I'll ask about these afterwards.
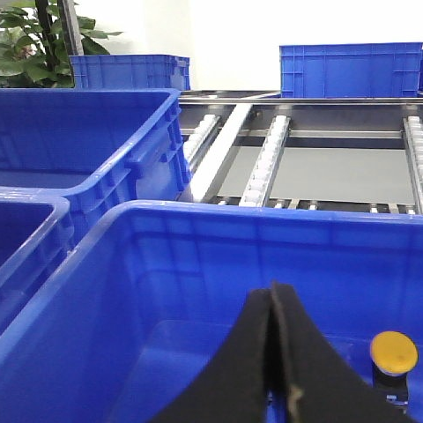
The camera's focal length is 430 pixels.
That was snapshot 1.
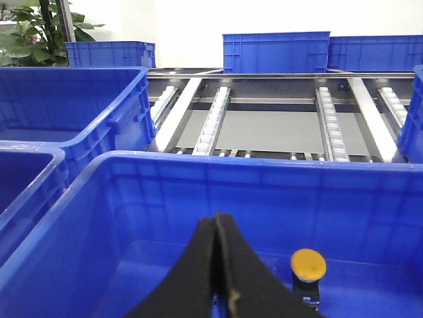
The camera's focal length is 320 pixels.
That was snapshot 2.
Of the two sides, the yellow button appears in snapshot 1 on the right.
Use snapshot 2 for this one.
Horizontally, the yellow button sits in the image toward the right.
